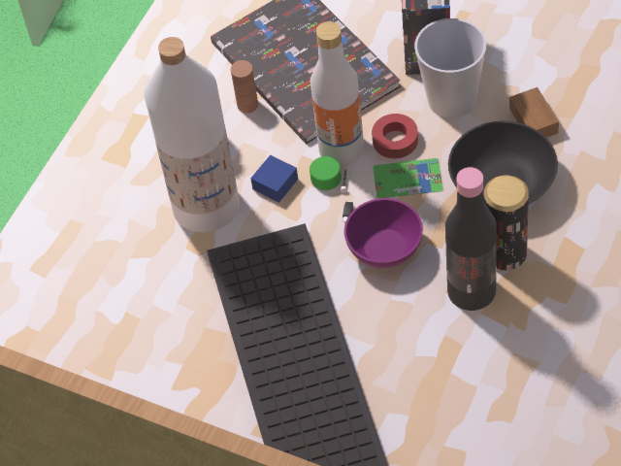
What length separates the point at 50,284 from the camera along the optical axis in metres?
2.256

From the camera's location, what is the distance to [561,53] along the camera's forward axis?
2.406m

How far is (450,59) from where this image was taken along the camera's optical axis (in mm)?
2362

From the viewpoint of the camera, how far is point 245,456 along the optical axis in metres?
1.775

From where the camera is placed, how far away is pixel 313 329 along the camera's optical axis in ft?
7.114

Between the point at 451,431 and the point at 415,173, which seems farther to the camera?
the point at 415,173

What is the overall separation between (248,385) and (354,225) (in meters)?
0.258

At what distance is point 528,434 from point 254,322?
36.0 cm

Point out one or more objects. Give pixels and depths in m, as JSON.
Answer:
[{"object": "card", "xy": [408, 178], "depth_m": 2.306}, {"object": "bottle", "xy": [471, 245], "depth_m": 2.068}]

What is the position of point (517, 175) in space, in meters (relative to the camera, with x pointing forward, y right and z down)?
(2.290, 0.267, -0.074)

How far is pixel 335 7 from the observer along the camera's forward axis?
248.9 centimetres

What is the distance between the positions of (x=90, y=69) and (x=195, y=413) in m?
1.276

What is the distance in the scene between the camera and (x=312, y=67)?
94.88 inches

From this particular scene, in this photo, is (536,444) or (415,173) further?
(415,173)

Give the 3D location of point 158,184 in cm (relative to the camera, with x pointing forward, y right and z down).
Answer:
(233.4, -19.9, -6.3)

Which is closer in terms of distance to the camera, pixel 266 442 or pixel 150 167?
pixel 266 442

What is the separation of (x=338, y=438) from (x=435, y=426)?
116 millimetres

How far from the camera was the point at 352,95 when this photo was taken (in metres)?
2.226
